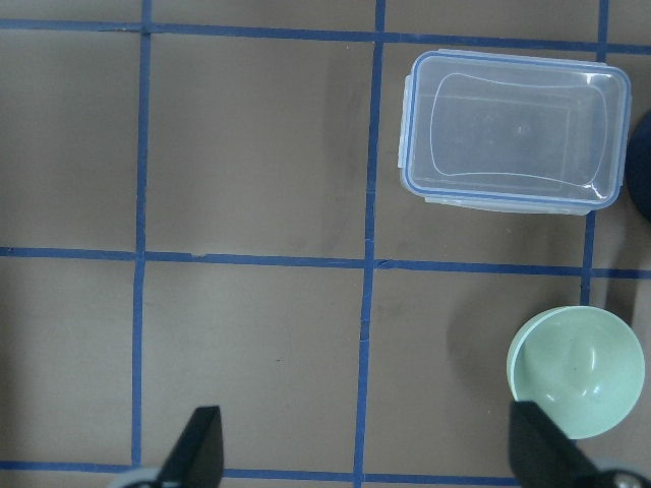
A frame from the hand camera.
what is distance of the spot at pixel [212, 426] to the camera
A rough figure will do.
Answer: ~13 cm
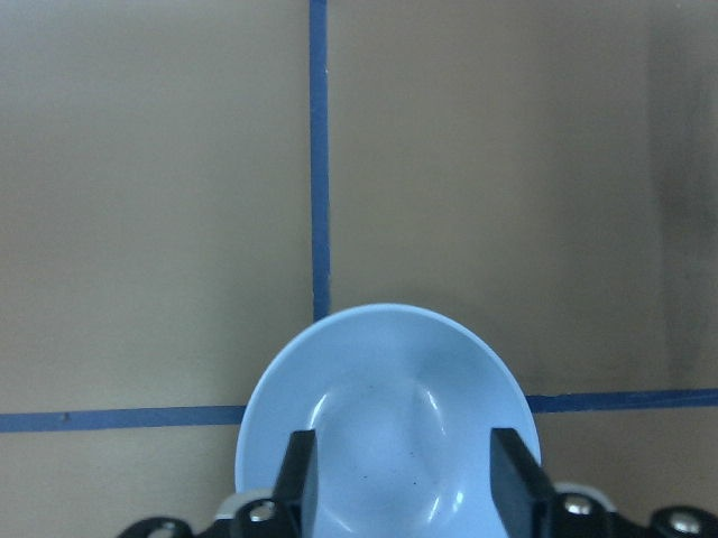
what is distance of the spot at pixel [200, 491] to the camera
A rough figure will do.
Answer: ~28 cm
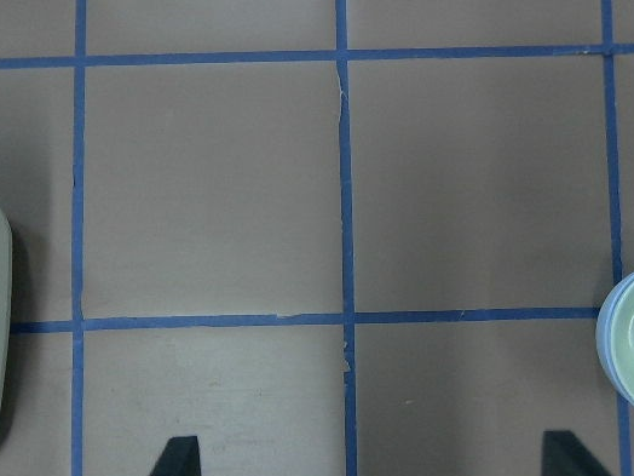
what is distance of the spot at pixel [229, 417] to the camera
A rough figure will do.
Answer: ~49 cm
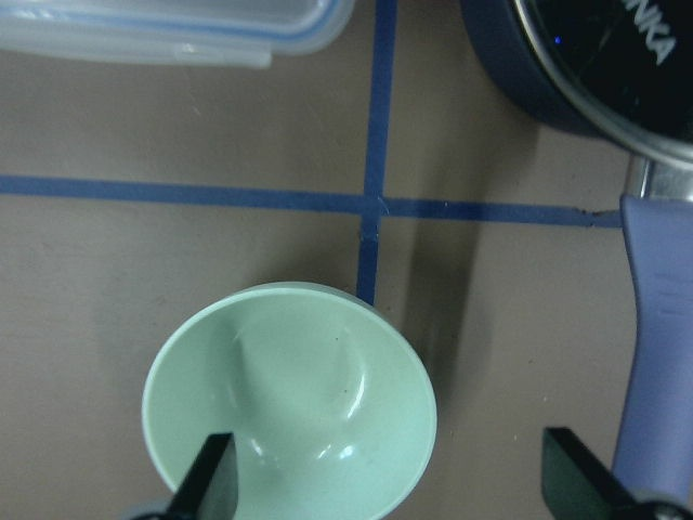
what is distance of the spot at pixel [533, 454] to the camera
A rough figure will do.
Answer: ~30 cm
